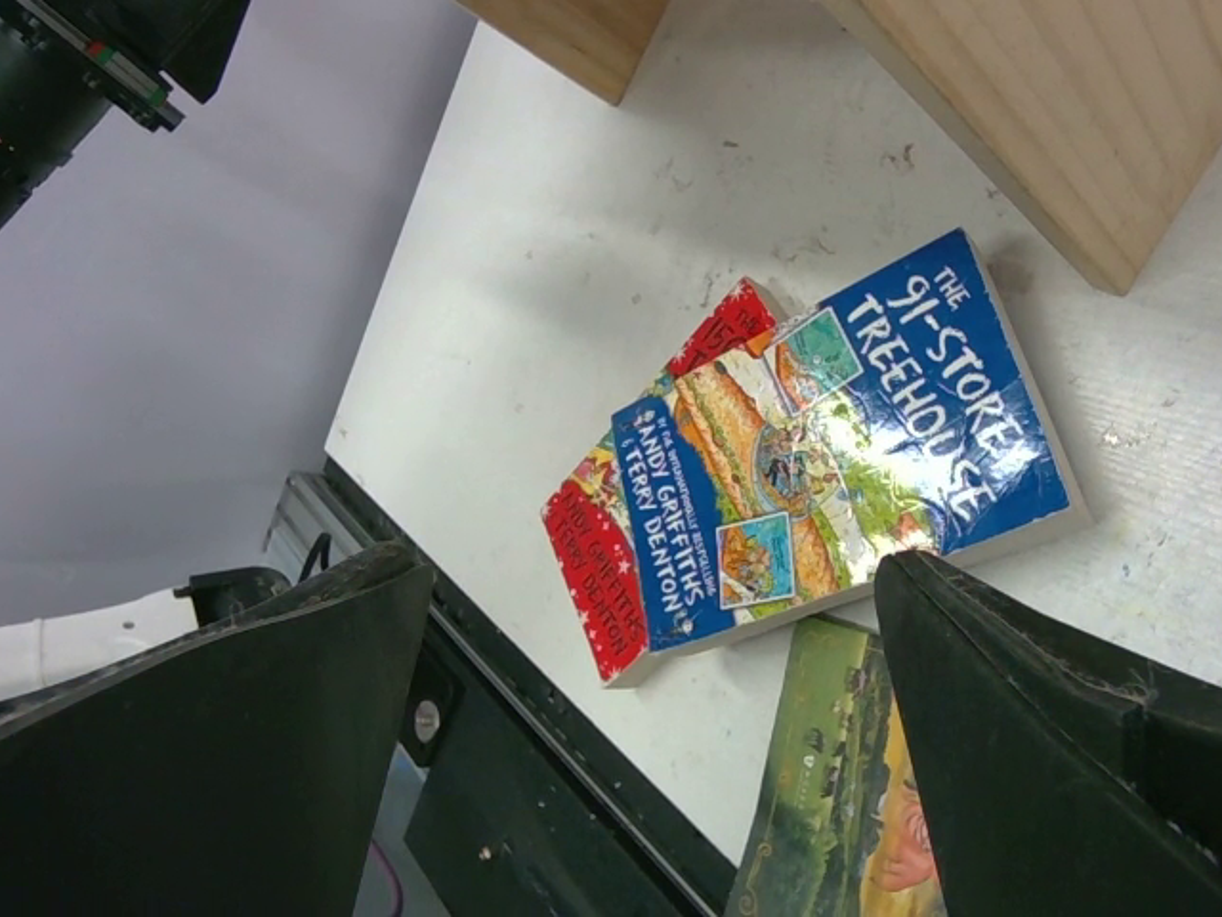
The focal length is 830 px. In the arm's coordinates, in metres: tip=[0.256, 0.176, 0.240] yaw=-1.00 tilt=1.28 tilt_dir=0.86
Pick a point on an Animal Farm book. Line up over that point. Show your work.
Animal Farm book: pixel (835, 854)
Going straight down, the gripper lands at: (1083, 631)
Offset right in the picture ≈ -0.110 m
Offset up in the picture ≈ -0.088 m
Picture right, in the arm's axes = (cos(yaw), sin(yaw)) = (cos(-1.00), sin(-1.00)) = (0.540, -0.841)
Picture up, in the arm's axes = (-sin(yaw), cos(yaw)) = (0.841, 0.540)
Move = offset right × picture right + offset up × picture up = -0.110 × (0.540, -0.841) + (-0.088) × (0.841, 0.540) = (-0.133, 0.045) m
New position = tip + move = (0.256, 0.176) + (-0.133, 0.045) = (0.123, 0.221) m
Distance to move = √((-0.133)² + 0.045²) = 0.140 m
Lined up before moving (within 0.02 m)? 0.140 ≥ 0.02, so no
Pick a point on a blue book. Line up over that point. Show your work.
Blue book: pixel (852, 447)
Going straight down, the gripper lands at: (1083, 631)
Offset right in the picture ≈ -0.070 m
Offset up in the picture ≈ 0.078 m
Picture right, in the arm's axes = (cos(yaw), sin(yaw)) = (cos(-1.00), sin(-1.00)) = (0.540, -0.841)
Picture up, in the arm's axes = (-sin(yaw), cos(yaw)) = (0.841, 0.540)
Move = offset right × picture right + offset up × picture up = -0.070 × (0.540, -0.841) + 0.078 × (0.841, 0.540) = (0.028, 0.101) m
New position = tip + move = (0.256, 0.176) + (0.028, 0.101) = (0.284, 0.277) m
Distance to move = √(0.028² + 0.101²) = 0.105 m
Lined up before moving (within 0.02 m)? 0.105 ≥ 0.02, so no
